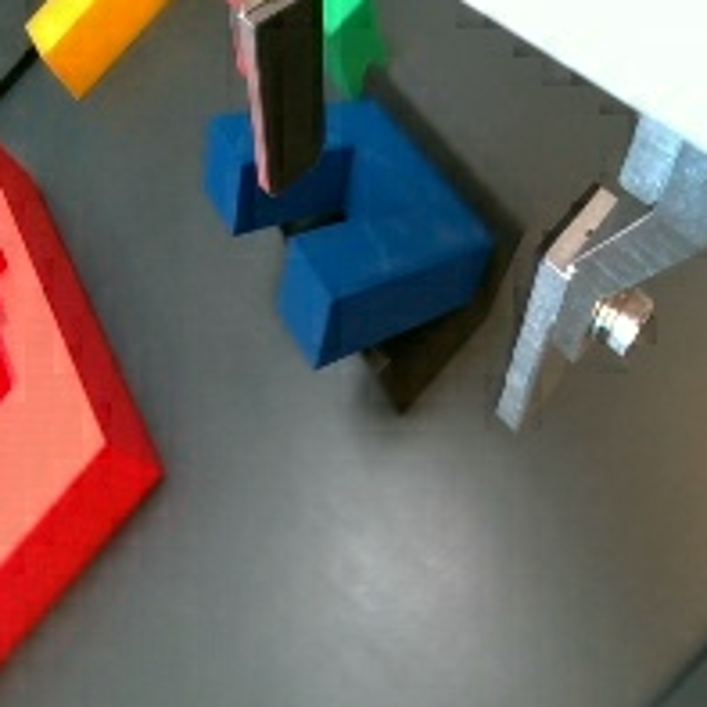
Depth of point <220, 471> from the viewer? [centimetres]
31.4 cm.
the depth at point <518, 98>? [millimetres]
328 mm.
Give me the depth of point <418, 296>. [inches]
10.0 in.
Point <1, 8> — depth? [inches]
17.9 in.
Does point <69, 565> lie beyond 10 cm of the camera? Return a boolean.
True
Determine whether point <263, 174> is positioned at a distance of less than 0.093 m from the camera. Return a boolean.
False
